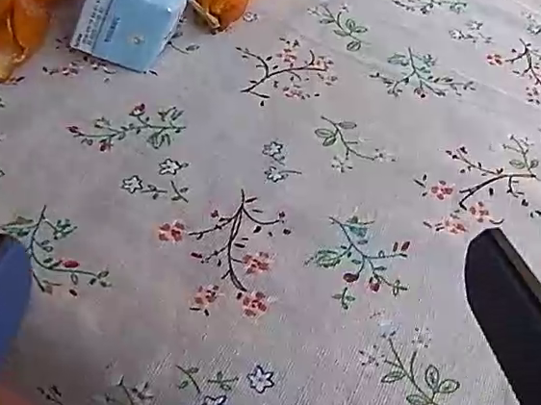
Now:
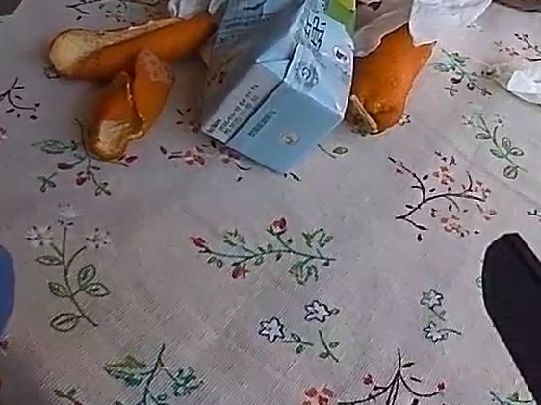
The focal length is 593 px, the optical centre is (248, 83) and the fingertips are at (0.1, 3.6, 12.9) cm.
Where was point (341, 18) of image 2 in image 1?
out of view
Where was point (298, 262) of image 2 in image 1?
[154, 133]
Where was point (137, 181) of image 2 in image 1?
[25, 94]
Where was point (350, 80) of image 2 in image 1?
out of view
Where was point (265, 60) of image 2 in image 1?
out of view
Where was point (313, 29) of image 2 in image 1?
out of view
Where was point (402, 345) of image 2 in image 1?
[245, 185]
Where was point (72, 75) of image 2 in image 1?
out of view
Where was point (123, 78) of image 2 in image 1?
[6, 19]
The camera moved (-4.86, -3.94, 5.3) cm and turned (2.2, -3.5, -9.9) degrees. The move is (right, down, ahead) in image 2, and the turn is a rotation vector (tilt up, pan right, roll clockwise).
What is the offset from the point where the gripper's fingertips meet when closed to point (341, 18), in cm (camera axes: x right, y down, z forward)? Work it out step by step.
In image 1: out of view, so can't triangulate
Depth by eye ~ 27.9 cm
Right of the camera = (x - centre x) * depth / focal length = (341 - 248) * 27.9 / 593 = 4.4 cm
Down from the camera = (y - centre y) * depth / focal length = (18 - 83) * 27.9 / 593 = -3.1 cm
Offset = (right, down, depth) - fingertips = (4.4, -3.1, 27.9) - (0.1, 3.6, 12.9) = (4.3, -6.7, 15.0) cm
Would closing now pinch that exact spot? no
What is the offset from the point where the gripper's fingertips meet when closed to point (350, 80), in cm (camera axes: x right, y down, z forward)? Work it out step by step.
In image 1: out of view, so can't triangulate
Depth by eye ~ 25.7 cm
Right of the camera = (x - centre x) * depth / focal length = (350 - 248) * 25.7 / 593 = 4.4 cm
Down from the camera = (y - centre y) * depth / focal length = (80 - 83) * 25.7 / 593 = -0.1 cm
Offset = (right, down, depth) - fingertips = (4.4, -0.1, 25.7) - (0.1, 3.6, 12.9) = (4.3, -3.7, 12.8) cm
Would closing now pinch that exact spot? no
